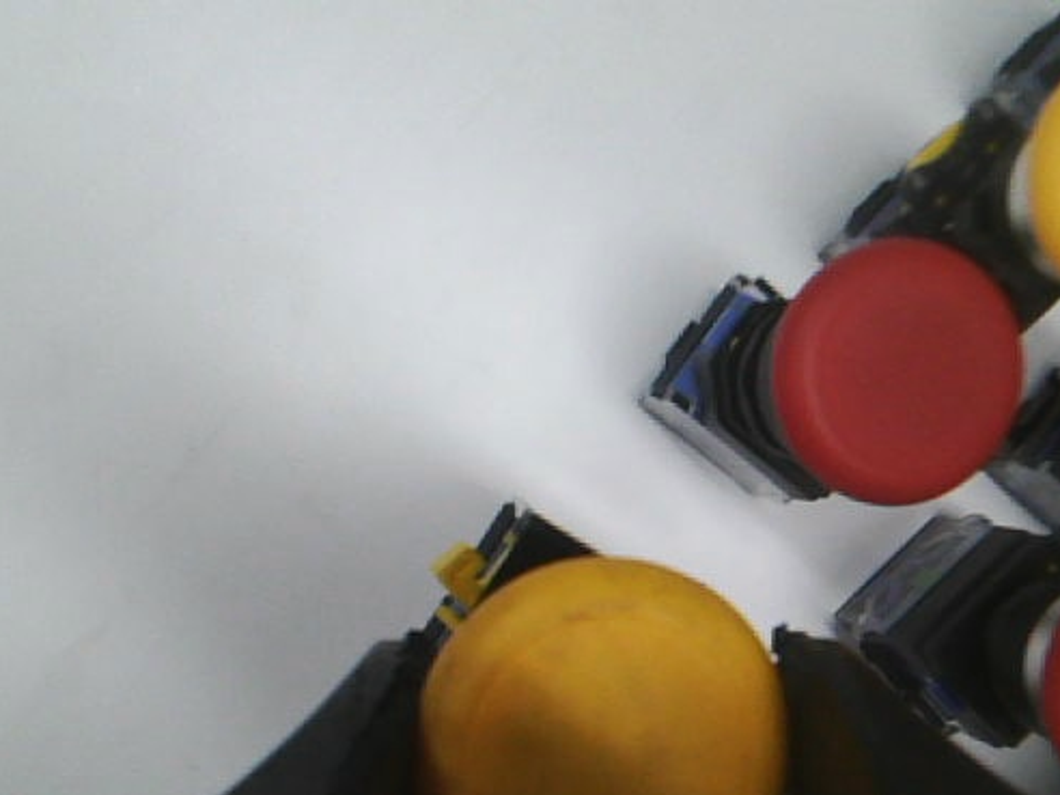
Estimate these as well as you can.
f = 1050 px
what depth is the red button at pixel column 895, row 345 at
Depth: 15.1 centimetres.
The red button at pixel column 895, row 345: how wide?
Somewhere near 3.7 centimetres.
